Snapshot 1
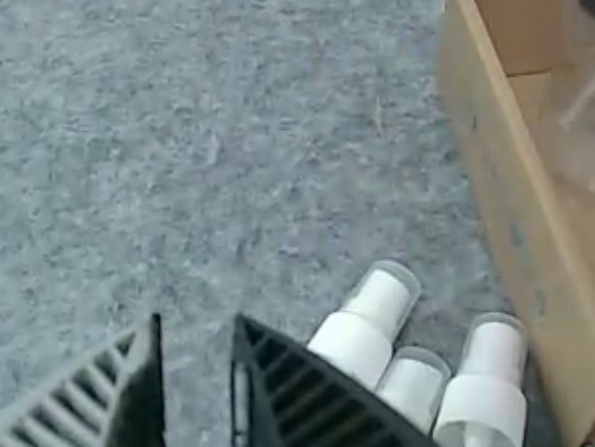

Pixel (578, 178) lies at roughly 34.8 cm from the camera.
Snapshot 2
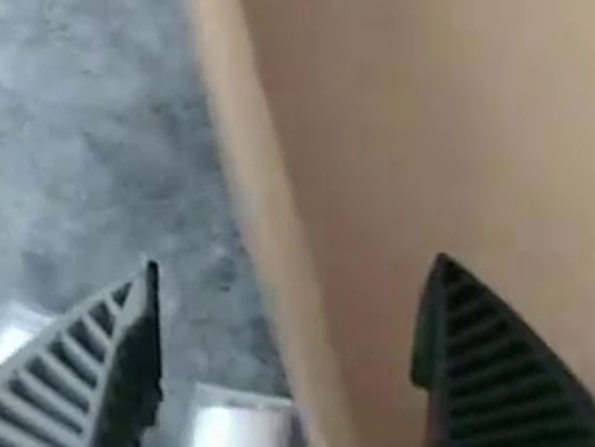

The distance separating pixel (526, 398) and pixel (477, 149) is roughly 12.1 cm.
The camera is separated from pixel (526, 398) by 10.4 cm.
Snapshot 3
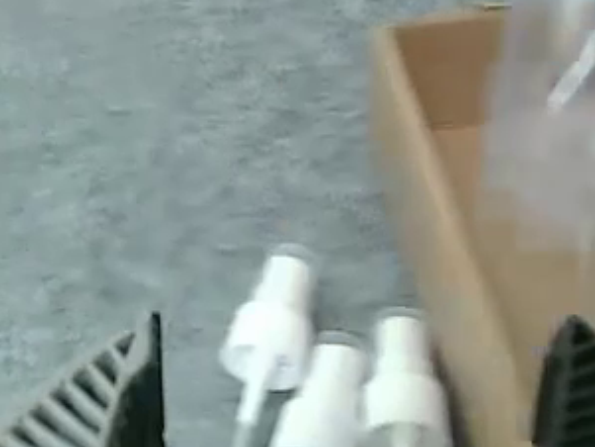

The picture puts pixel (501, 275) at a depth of 32.2 cm.
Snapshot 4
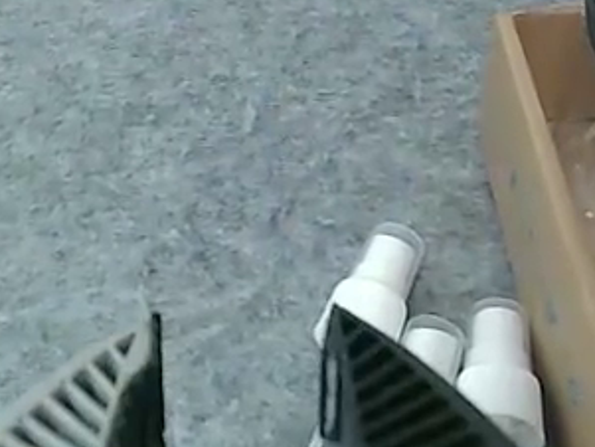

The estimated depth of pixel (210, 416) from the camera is 28.7 cm.
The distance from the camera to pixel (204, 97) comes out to 37.2 cm.
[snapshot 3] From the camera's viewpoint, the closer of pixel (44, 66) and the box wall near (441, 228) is the box wall near (441, 228).
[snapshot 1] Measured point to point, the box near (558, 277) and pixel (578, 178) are 9.6 cm apart.
